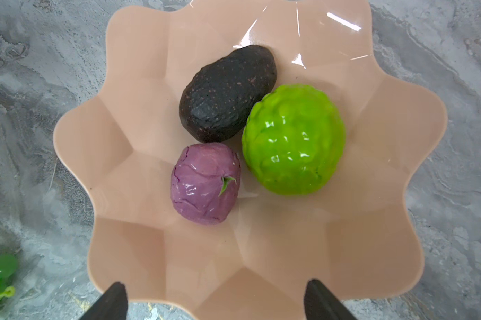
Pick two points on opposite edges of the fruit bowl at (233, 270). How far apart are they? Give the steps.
Actual size ≈ 23.4 cm
Opposite edges: (91, 239), (399, 79)
Size in the image = √((399 - 91)² + (239 - 79)²) = 347 px
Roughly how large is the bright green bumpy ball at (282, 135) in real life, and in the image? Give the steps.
Actual size ≈ 6.6 cm
Opposite edges: (247, 120), (339, 159)
Size in the image = √((339 - 247)² + (159 - 120)²) = 100 px
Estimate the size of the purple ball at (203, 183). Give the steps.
Actual size ≈ 4.8 cm
Opposite edges: (171, 183), (239, 183)
Size in the image = 239 - 171 = 68 px
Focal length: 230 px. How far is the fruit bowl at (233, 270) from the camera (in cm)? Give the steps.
Depth = focal length × actual size / size in the image = 230 × 23.4 / 347 = 15.5 cm
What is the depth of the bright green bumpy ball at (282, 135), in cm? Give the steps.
Depth = focal length × actual size / size in the image = 230 × 6.6 / 100 = 15.2 cm
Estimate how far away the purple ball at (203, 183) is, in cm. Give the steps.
Depth = focal length × actual size / size in the image = 230 × 4.8 / 68 = 16.2 cm
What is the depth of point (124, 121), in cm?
19.4
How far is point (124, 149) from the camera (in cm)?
19.2
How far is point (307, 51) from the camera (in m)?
0.20
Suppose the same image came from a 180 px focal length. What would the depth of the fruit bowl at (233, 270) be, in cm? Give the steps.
Depth = focal length × actual size / size in the image = 180 × 23.4 / 347 = 12.1 cm
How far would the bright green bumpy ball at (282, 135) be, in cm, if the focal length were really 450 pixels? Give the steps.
Depth = focal length × actual size / size in the image = 450 × 6.6 / 100 = 29.7 cm
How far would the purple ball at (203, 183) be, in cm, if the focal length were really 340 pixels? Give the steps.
Depth = focal length × actual size / size in the image = 340 × 4.8 / 68 = 24.0 cm
